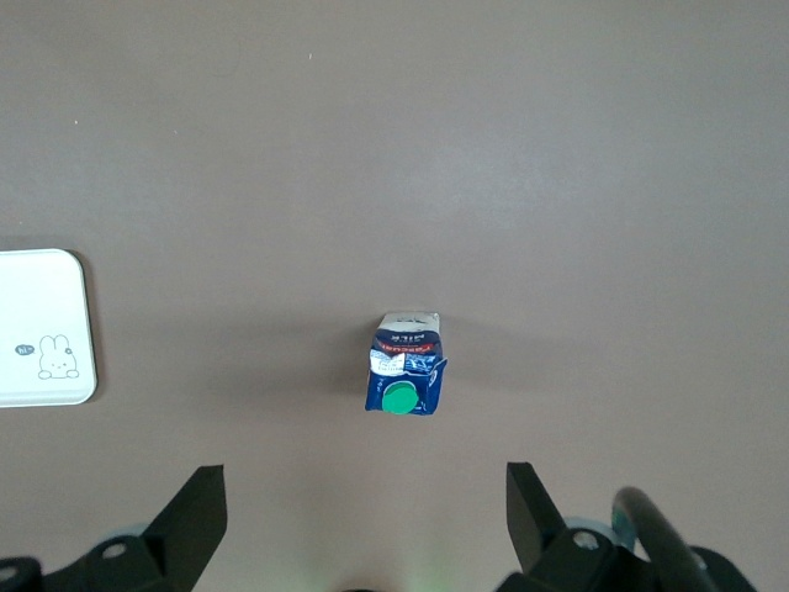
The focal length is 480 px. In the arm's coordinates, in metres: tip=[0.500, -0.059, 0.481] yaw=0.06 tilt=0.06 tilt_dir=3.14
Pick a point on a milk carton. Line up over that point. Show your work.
Milk carton: at (407, 357)
Where the gripper would land: (408, 302)
Error right in the picture ~ 0.004 m
Error up in the picture ~ -0.028 m
Picture right, in the arm's axes = (cos(yaw), sin(yaw)) = (cos(0.06), sin(0.06)) = (0.998, 0.060)
Picture up, in the arm's axes = (-sin(yaw), cos(yaw)) = (-0.060, 0.998)
Move = error right * picture right + error up * picture up = 0.004 * (0.998, 0.060) + (-0.028) * (-0.060, 0.998) = (0.006, -0.028) m
New position = tip + move = (0.500, -0.059) + (0.006, -0.028) = (0.506, -0.087) m
Length of the move = sqrt(0.006**2 + (-0.028)**2) = 0.029 m
Lined up before the move (within 0.02 m)? 0.029 >= 0.02, so no
